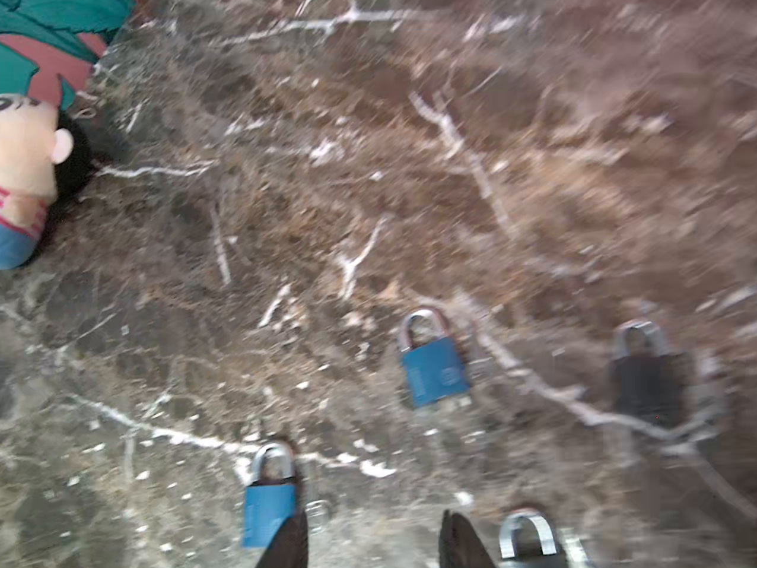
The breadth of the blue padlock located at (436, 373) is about 36mm.
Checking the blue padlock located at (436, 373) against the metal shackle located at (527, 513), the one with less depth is the metal shackle.
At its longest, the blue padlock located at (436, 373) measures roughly 64mm.
